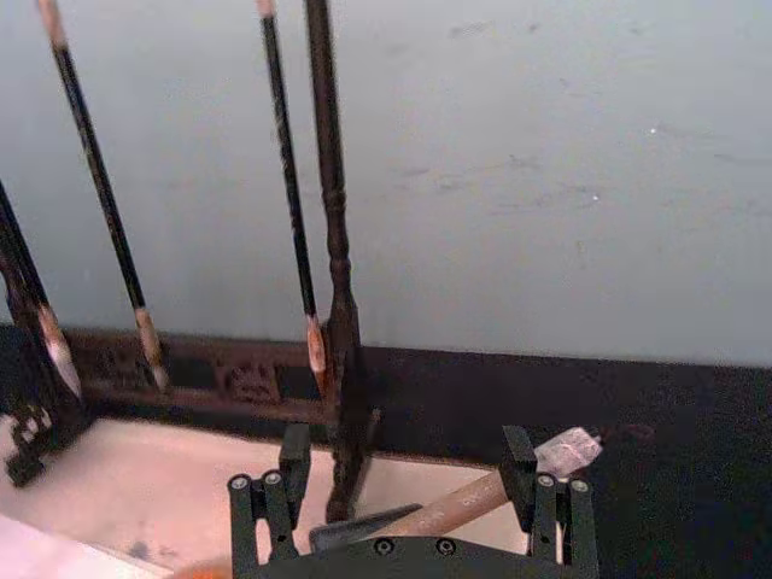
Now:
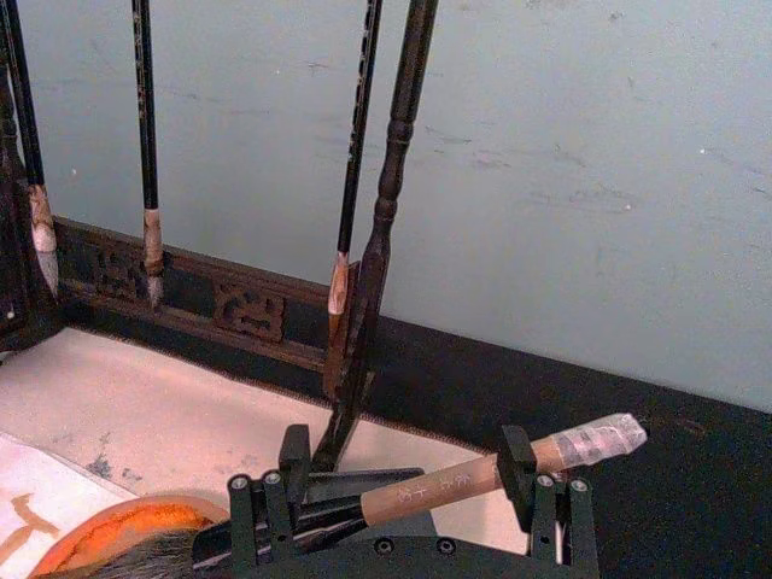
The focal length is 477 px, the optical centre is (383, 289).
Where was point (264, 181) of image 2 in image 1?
[251, 245]
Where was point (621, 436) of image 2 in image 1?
[569, 453]
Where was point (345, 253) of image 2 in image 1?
[313, 315]
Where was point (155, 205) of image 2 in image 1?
[142, 303]
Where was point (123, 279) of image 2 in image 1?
[134, 371]
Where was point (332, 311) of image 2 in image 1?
[315, 369]
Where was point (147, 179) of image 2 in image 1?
[129, 283]
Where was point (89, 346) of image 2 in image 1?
[118, 436]
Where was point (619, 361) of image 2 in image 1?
[626, 346]
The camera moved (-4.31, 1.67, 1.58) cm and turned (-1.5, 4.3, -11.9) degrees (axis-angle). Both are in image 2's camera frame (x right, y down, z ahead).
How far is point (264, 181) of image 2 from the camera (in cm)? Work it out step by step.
Match in image 1: (251, 245)
Lens distortion: small
Corrected for the turn = (251, 245) rotated by (1.5, -4.3, 11.9) degrees = (225, 200)
Shift in x = 225 - 264 = -39 px
Pixels from centre = 225 - 383 = -158 px
Depth = (focal length · move right - pixels from centre · move ahead) / shift = (477 · (-4.31) - (-158) · 1.58) / (-39) = (-2055.87 - (-249.64)) / (-39) = -1806.23 / (-39) = 46.3 cm
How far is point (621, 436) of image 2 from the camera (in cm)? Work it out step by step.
Match in image 1: (569, 453)
Lens distortion: small
Corrected for the turn = (569, 453) rotated by (1.5, -4.3, 11.9) degrees = (493, 466)
Shift in x = 493 - 621 = -128 px
Pixels from centre = 493 - 383 = 110 px
Depth = (focal length · move right - pixels from centre · move ahead) / shift = (477 · (-4.31) - 110 · 1.58) / (-128) = (-2055.87 - 173.8) / (-128) = -2229.67 / (-128) = 17.4 cm
